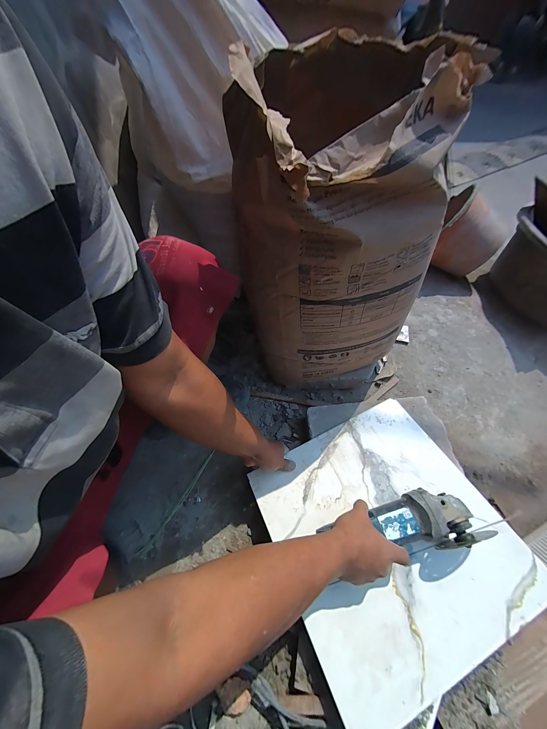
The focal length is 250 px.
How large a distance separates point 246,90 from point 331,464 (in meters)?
0.581

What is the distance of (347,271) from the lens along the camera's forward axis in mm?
363

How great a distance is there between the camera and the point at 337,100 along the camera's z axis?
330 millimetres

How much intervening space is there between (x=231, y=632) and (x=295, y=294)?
414 mm

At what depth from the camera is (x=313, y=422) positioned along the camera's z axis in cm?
60.4

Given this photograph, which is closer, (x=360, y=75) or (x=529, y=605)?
(x=360, y=75)

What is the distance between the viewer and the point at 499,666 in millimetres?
378

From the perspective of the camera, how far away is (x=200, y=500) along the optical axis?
0.573m

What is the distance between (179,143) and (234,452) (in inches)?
20.31

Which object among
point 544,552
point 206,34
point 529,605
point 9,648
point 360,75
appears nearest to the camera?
point 9,648

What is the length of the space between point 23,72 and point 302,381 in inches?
22.90

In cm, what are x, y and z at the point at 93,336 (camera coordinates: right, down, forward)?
(-14.8, -2.3, 20.5)

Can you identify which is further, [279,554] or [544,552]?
[544,552]

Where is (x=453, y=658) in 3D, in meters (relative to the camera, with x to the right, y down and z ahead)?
(0.267, 0.437, 0.370)

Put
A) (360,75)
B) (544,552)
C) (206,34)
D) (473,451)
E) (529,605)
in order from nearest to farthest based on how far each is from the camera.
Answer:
(360,75), (206,34), (529,605), (544,552), (473,451)

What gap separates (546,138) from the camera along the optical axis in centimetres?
152.0

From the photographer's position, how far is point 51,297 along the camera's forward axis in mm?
168

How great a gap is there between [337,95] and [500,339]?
828 mm

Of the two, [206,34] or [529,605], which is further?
[529,605]

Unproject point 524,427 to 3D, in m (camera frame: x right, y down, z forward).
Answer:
(0.655, 0.166, 0.650)

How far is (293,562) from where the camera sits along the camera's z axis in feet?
0.969

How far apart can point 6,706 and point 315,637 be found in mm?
432

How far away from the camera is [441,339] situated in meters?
0.768
